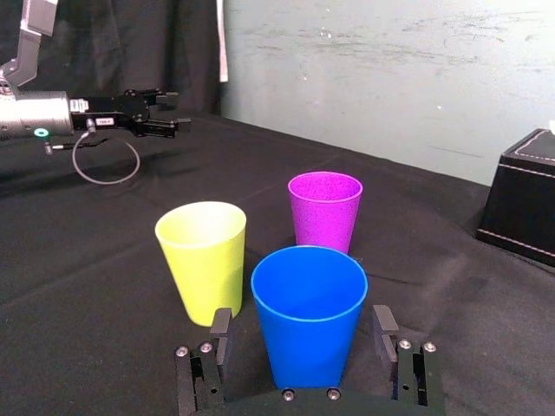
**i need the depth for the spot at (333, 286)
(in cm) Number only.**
21.4

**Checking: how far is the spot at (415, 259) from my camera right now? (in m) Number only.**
0.334

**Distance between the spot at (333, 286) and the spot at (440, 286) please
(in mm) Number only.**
137

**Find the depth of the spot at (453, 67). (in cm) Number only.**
68.9

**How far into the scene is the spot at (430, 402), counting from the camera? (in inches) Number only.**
5.1

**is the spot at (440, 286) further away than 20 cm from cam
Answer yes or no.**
yes

